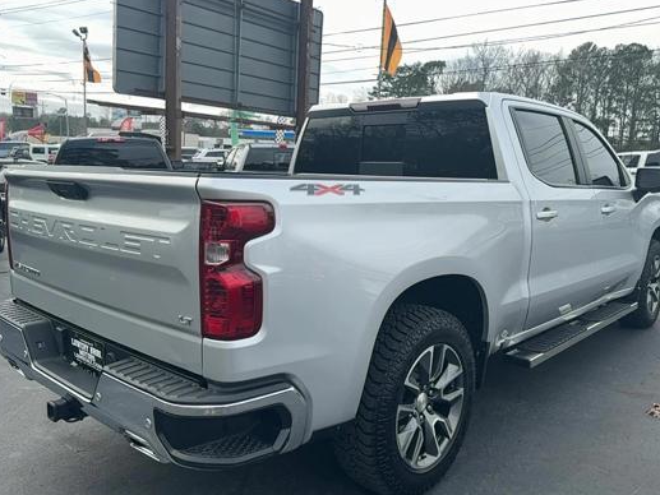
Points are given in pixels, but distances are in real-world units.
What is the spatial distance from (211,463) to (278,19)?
1332 centimetres

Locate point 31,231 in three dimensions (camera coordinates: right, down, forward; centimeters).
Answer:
(-147, -8, 300)

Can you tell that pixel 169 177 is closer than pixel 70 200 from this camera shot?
Yes

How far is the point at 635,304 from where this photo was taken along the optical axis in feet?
16.7

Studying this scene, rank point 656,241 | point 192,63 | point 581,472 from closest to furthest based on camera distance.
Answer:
point 581,472 → point 656,241 → point 192,63

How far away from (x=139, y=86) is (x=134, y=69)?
31 cm

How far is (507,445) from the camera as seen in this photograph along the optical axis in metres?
3.40

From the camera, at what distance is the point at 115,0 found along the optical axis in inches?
418

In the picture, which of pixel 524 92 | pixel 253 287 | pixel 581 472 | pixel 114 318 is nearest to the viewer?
pixel 253 287

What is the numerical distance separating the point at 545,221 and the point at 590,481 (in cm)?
148

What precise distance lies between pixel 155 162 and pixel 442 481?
25.9 ft

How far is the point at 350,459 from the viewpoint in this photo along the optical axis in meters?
2.59

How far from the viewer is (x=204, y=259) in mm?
2054

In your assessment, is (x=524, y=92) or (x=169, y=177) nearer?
(x=169, y=177)

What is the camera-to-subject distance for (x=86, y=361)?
2741 millimetres

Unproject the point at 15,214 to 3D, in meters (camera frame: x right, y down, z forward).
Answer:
(-1.62, -0.17, 3.14)

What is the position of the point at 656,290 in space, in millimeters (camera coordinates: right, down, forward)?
(3202, 420, 5700)

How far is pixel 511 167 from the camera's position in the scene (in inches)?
136

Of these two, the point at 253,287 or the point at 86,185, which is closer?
the point at 253,287

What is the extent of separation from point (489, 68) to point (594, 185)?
36.5 meters

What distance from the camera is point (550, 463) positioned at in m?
3.20

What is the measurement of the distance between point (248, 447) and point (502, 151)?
2240mm

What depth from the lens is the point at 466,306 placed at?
10.6 feet
